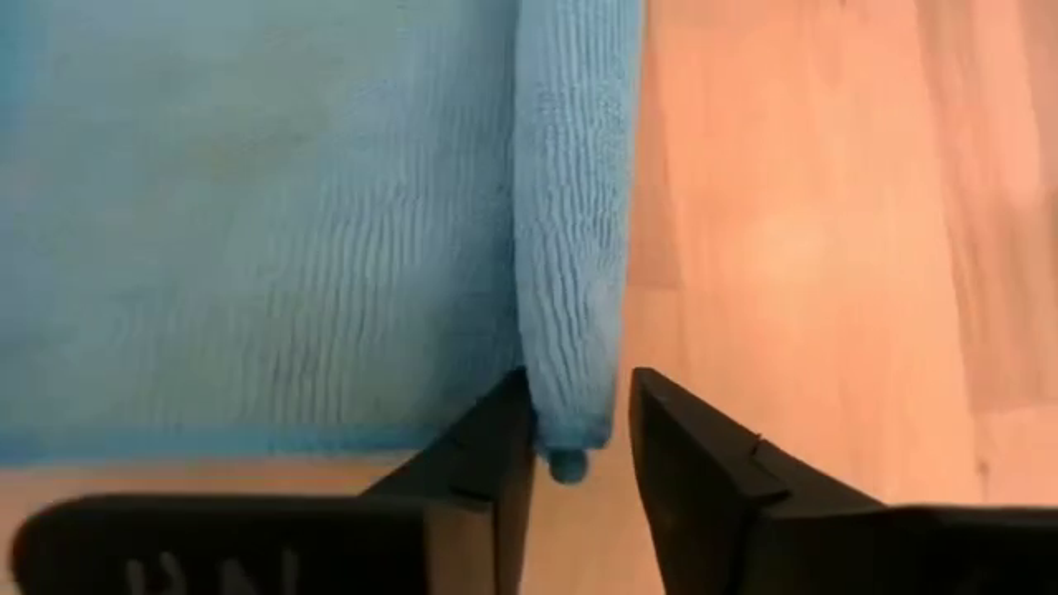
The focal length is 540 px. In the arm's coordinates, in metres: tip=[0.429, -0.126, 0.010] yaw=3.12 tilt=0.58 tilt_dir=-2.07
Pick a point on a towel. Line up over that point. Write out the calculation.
Towel: pixel (314, 176)
Spot straight below the gripper: (583, 395)
Error right in the image ≈ -0.054 m
Error up in the image ≈ 0.043 m
Image right, in the arm's axes = (cos(yaw), sin(yaw)) = (cos(3.12), sin(3.12)) = (-1.000, 0.022)
Image up, in the arm's axes = (-sin(yaw), cos(yaw)) = (-0.022, -1.000)
Move = error right · image right + error up · image up = -0.054 · (-1.000, 0.022) + 0.043 · (-0.022, -1.000) = (0.053, -0.044) m
Target = tip + move = (0.429, -0.126) + (0.053, -0.044) = (0.482, -0.170) m
Length of the move = √(0.053² + (-0.044)²) = 0.069 m
Already lined up (within 0.02 m)? 0.069 ≥ 0.02, so no
